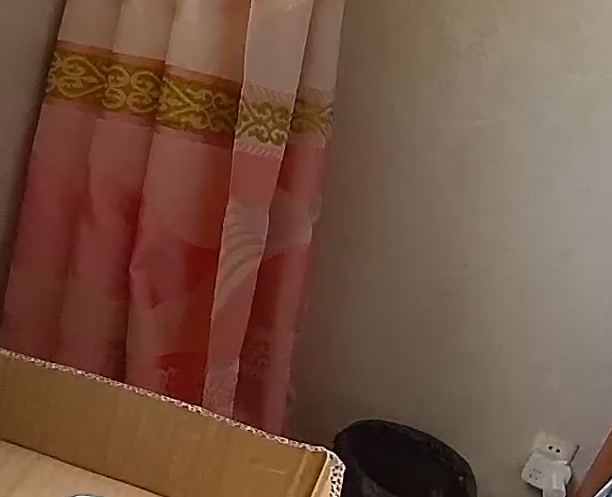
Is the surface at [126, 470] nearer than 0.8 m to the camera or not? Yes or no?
Yes.
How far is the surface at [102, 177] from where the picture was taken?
About 0.772 m from the camera.
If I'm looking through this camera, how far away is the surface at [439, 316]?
Somewhere near 1.176 m.
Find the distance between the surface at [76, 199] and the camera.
About 0.782 m.
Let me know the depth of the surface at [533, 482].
Approximately 1.184 m.
